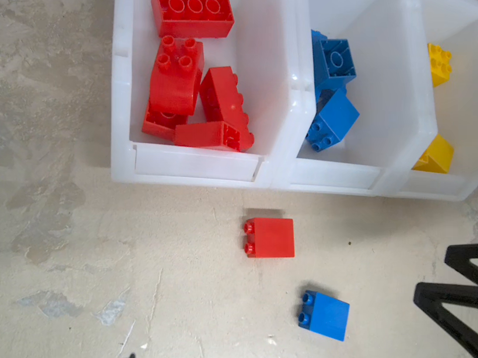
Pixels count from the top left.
distance from camera to the red lego near (x=192, y=9)? Round it. Reply in plain English.
The camera is 9 inches from the red lego near (x=192, y=9).
Depth estimate for the blue lego near (x=323, y=316), please. Round it. Reply in plain English.
That's 10 inches.
Estimate the real-world distance between the red lego near (x=192, y=9) and the yellow lego near (x=440, y=56). Round it. Reply in plain English.
It's about 11 inches.
